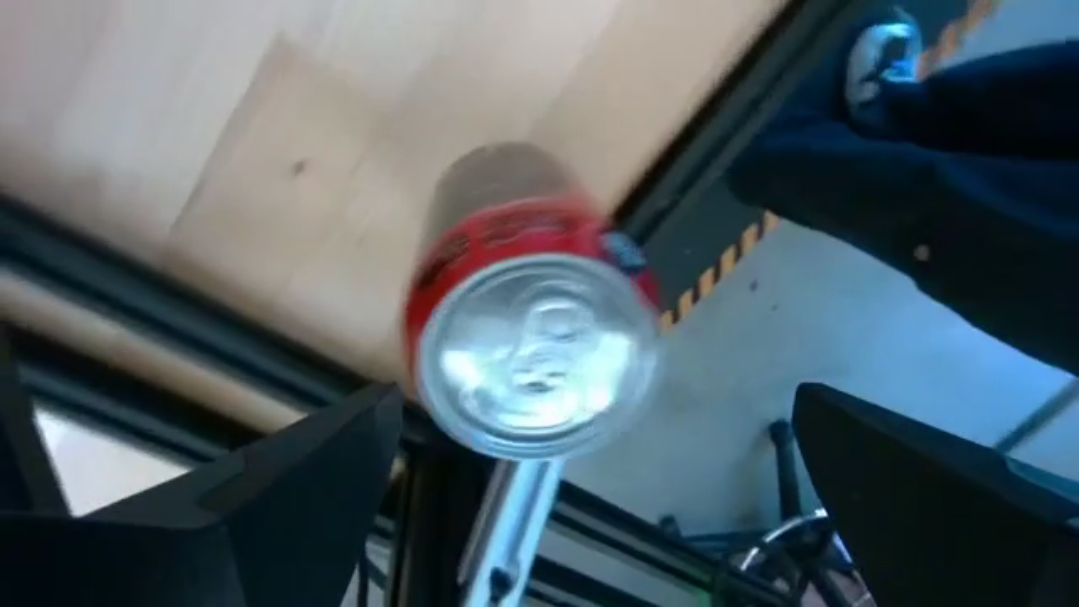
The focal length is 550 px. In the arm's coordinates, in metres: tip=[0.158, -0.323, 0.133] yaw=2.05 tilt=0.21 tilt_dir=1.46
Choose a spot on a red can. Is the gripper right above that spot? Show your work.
Red can: pixel (531, 356)
Going straight down, the gripper lands at: (576, 360)
Offset right in the picture ≈ -0.009 m
Offset up in the picture ≈ 0.001 m
Picture right, in the arm's axes = (cos(yaw), sin(yaw)) = (cos(2.05), sin(2.05)) = (-0.461, 0.887)
Picture up, in the arm's axes = (-sin(yaw), cos(yaw)) = (-0.887, -0.461)
Move = offset right × picture right + offset up × picture up = -0.009 × (-0.461, 0.887) + 0.001 × (-0.887, -0.461) = (0.003, -0.008) m
Goal = tip + move = (0.158, -0.323) + (0.003, -0.008) = (0.161, -0.331) m
Distance to move = √(0.003² + (-0.008)²) = 0.009 m
Lined up (within 0.02 m)? 0.009 < 0.02, so yes
